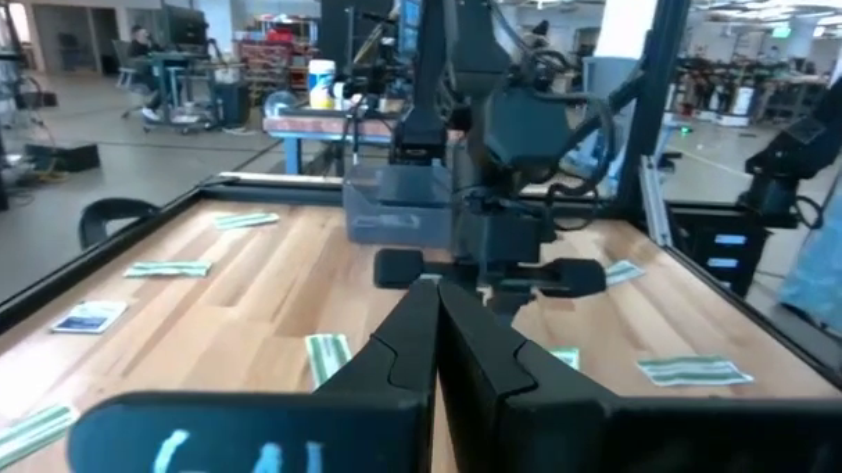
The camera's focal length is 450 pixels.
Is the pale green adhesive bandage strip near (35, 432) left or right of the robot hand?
Left

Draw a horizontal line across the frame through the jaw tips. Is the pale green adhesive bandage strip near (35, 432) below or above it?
Below

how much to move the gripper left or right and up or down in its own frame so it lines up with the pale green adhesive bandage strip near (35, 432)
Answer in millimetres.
Left: 262 mm, down: 180 mm

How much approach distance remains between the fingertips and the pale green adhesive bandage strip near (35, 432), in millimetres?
141 mm

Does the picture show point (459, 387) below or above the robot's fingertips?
Below

